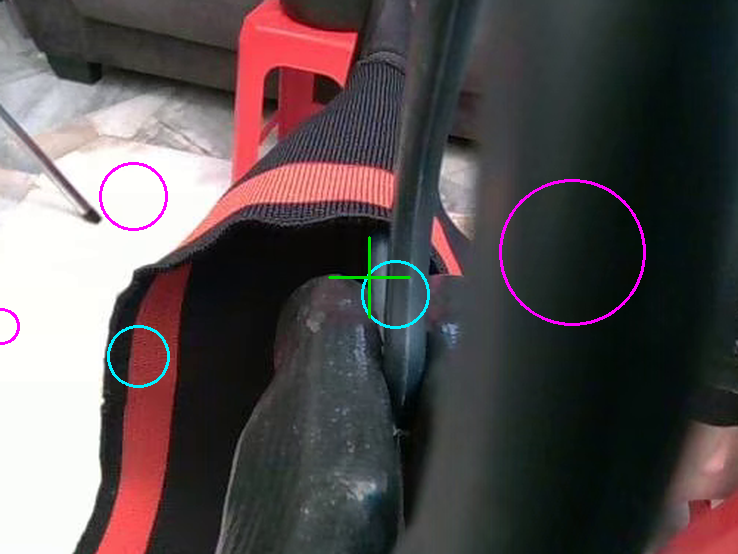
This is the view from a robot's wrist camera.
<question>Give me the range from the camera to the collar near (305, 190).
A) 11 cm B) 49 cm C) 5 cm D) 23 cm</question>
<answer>A</answer>
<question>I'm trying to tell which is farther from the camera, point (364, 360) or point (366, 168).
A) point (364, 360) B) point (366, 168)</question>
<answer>B</answer>
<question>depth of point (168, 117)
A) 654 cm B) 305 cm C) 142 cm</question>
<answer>C</answer>
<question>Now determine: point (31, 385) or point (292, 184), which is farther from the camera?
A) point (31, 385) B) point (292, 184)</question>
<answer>A</answer>
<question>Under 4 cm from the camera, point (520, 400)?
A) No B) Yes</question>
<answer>A</answer>
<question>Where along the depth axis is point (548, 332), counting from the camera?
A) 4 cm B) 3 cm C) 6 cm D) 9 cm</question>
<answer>C</answer>
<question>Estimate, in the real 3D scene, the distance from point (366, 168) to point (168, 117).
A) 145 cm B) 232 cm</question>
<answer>A</answer>
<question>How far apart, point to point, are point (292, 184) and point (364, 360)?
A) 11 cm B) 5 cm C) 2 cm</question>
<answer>B</answer>
